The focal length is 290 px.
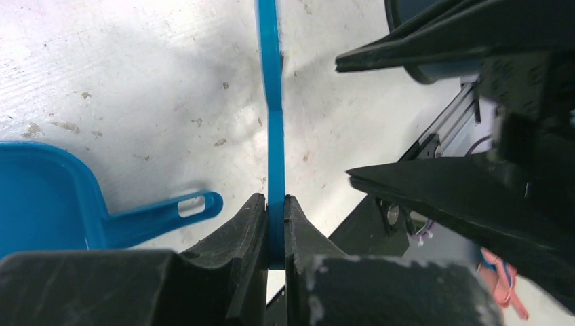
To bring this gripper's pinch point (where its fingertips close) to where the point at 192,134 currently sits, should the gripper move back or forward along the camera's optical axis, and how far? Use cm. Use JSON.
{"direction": "forward", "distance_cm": 6.6}

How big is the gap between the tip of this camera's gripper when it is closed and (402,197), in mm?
72

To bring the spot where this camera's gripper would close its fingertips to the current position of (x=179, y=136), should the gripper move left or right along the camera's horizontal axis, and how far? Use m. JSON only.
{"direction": "left", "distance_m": 0.071}

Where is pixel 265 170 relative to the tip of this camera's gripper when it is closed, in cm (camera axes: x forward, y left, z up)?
(11.4, 1.3, 1.3)

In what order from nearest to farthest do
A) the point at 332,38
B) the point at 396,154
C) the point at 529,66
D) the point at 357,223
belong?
the point at 529,66 < the point at 332,38 < the point at 357,223 < the point at 396,154

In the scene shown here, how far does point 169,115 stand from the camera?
0.20m

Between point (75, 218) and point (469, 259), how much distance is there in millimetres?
776

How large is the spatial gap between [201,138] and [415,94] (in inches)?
13.77

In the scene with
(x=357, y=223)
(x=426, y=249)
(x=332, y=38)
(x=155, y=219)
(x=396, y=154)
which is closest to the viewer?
(x=155, y=219)

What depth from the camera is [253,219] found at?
10.6cm

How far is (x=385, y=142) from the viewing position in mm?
395

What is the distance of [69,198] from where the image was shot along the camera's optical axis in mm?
167

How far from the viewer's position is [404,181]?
0.565 feet

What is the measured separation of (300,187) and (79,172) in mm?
188

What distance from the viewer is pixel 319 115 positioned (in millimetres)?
304

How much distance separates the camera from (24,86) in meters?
0.15

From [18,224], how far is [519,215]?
0.25m

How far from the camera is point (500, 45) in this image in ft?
0.35

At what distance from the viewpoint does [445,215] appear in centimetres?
15.0

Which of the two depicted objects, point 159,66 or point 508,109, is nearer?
point 508,109

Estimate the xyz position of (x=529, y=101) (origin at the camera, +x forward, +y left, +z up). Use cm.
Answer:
(13.2, -11.1, 3.0)

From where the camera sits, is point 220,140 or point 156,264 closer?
point 156,264

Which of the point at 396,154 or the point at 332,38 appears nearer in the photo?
the point at 332,38

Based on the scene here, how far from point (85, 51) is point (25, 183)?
8.0cm

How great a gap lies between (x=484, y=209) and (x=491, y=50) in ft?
0.24

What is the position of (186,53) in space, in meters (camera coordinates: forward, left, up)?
(0.208, 0.071, 0.080)

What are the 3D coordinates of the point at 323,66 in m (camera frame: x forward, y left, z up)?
(0.302, -0.038, 0.103)
